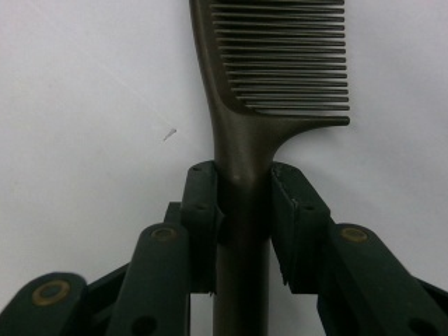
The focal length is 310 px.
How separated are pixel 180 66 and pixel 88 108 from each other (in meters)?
0.038

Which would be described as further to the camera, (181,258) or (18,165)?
(18,165)

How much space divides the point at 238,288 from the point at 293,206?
3.3 centimetres

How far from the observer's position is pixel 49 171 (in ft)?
0.382

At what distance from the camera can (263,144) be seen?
8.7 centimetres

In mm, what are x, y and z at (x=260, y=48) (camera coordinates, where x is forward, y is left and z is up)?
(86, -10, 34)

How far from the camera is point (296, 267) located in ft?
0.244

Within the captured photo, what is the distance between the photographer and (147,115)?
4.46 inches

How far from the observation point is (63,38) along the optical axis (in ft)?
0.362

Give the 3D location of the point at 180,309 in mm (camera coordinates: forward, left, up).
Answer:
(48, 7, -22)

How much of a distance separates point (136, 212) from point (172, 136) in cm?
3.3

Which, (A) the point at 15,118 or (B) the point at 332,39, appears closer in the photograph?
(B) the point at 332,39

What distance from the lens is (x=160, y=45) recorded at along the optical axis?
0.361 ft

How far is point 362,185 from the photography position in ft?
0.376

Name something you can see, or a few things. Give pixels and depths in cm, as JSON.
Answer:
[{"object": "handle", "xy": [242, 161], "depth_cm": 8.7}]

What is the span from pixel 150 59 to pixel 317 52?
59 mm

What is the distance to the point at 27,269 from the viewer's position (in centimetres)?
12.2

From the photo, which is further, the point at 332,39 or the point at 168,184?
the point at 168,184
